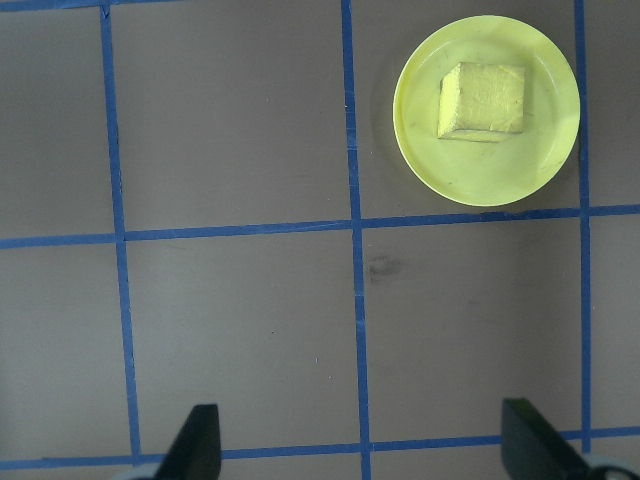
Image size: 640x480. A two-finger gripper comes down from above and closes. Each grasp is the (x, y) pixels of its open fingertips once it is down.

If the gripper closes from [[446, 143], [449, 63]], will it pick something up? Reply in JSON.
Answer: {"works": true}

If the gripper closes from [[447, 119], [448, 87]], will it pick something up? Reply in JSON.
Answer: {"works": false, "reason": "too_narrow"}

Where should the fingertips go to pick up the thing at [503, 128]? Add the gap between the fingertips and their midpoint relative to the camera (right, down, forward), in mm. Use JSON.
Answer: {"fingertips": [[470, 150], [471, 58]], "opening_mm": 86, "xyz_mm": [140, -128, 439]}

